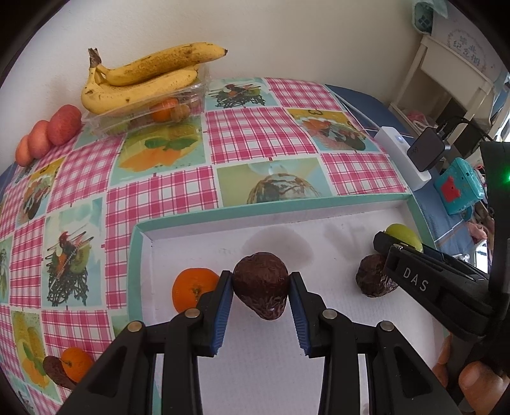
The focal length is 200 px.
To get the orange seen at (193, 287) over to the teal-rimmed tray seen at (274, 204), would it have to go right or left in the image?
right
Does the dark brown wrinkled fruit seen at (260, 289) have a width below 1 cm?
no
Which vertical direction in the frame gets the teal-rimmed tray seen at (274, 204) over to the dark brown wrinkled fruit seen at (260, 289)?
down
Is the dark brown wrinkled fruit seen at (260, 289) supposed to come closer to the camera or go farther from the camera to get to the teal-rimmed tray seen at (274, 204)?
farther
